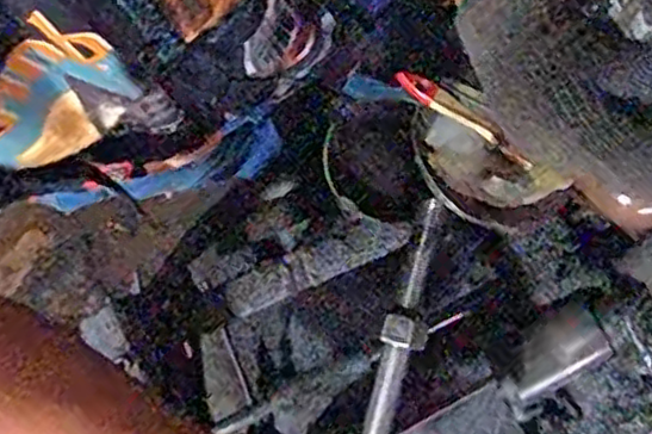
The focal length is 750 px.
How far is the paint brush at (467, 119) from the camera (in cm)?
66.8
